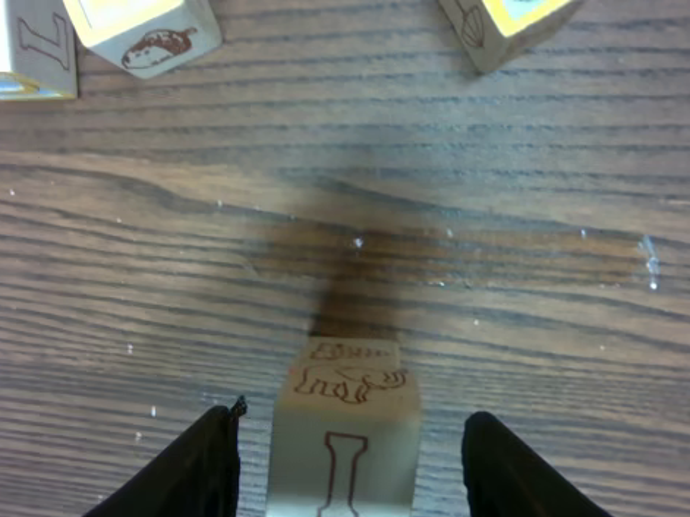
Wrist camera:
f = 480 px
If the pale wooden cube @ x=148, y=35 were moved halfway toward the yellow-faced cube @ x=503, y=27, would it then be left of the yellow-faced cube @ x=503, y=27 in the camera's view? yes
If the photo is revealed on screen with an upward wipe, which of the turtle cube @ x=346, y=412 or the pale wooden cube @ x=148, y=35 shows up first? the turtle cube
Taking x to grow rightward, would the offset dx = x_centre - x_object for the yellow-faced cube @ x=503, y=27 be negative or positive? negative
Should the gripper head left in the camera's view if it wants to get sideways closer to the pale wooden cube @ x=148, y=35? yes
